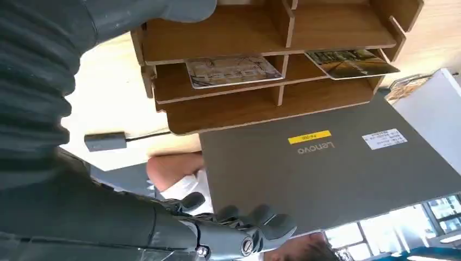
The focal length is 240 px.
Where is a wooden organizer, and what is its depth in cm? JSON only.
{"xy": [272, 104], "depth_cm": 21.2}
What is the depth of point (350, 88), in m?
0.23
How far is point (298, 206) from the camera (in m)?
0.33
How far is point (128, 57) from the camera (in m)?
0.30
